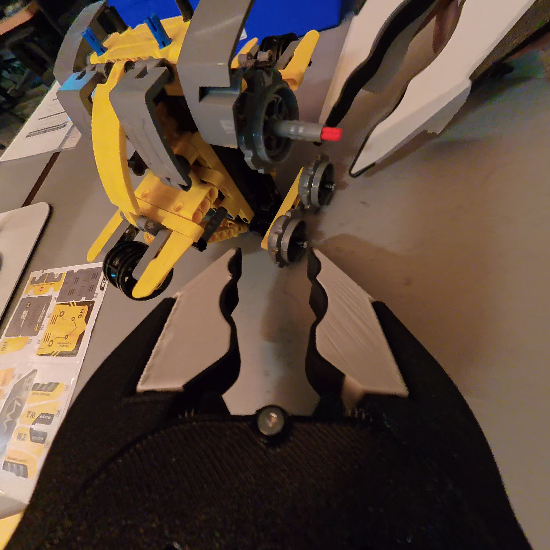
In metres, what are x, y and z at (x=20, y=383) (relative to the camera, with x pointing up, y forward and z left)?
(-0.099, 0.212, 0.233)

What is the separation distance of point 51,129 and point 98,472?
1.981ft

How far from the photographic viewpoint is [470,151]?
0.541 ft

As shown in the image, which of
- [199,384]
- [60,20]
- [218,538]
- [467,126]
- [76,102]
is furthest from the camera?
[60,20]

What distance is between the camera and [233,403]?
0.493 feet

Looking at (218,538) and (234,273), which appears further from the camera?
(234,273)

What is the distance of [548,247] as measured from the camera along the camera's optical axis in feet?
0.427

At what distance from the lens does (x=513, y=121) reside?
16.3 centimetres

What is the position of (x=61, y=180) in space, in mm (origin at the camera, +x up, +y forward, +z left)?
(138, 335, 311)

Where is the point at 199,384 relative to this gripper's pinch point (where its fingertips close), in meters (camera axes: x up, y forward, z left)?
(-0.045, -0.089, 0.021)

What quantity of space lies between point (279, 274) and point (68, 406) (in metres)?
0.201

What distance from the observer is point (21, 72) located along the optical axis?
3.148 meters

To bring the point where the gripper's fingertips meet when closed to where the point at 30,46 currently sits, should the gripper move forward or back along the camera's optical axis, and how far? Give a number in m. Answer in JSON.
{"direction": "forward", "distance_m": 1.208}

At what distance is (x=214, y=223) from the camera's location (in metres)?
0.132

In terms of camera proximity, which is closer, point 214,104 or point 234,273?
point 214,104

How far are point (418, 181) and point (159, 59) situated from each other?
170 millimetres

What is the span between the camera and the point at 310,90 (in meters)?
0.243

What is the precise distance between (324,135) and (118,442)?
11.8 cm

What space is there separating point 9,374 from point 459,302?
379 mm

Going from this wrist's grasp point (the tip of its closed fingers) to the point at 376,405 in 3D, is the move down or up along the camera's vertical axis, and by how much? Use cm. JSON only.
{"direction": "down", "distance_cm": 4.8}

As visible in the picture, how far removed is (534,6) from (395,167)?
3.55 inches

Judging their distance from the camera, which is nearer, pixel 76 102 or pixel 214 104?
pixel 214 104

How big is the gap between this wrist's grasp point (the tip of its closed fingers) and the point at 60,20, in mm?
2164

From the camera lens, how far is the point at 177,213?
11.8 cm

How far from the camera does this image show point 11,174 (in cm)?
39.7

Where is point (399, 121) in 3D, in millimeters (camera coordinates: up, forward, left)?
(84, 127, -69)

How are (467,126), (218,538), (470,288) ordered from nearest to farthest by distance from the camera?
(218,538)
(470,288)
(467,126)
